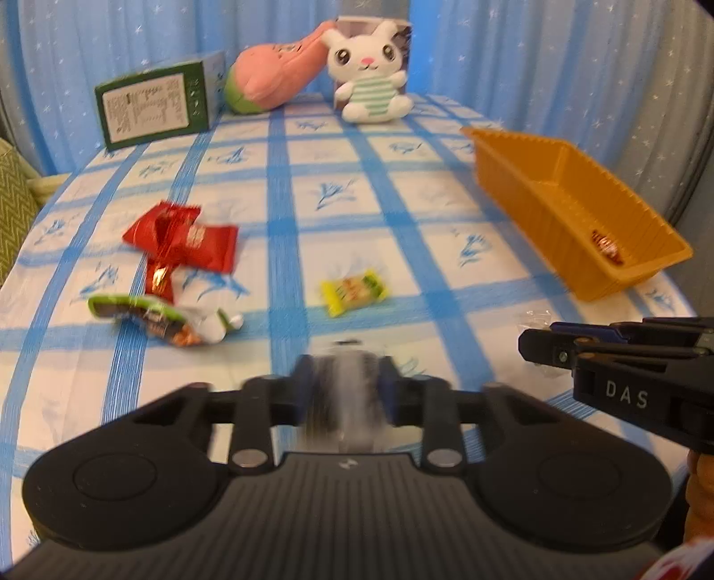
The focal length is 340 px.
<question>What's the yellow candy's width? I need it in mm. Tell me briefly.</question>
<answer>The estimated width of the yellow candy is 24 mm.</answer>
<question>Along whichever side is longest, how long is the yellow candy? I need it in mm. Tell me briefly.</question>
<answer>At its longest, the yellow candy measures roughly 46 mm.</answer>
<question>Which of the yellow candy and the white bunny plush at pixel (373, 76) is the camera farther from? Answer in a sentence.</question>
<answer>Between the yellow candy and the white bunny plush at pixel (373, 76), the object deeper in the scene is the white bunny plush.</answer>
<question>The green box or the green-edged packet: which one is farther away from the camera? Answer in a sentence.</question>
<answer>Of the green box and the green-edged packet, the one sitting further away is the green box.</answer>
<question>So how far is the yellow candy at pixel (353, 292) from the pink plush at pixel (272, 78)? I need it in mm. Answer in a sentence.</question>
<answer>The Euclidean distance from the yellow candy to the pink plush at pixel (272, 78) measures 438 mm.</answer>
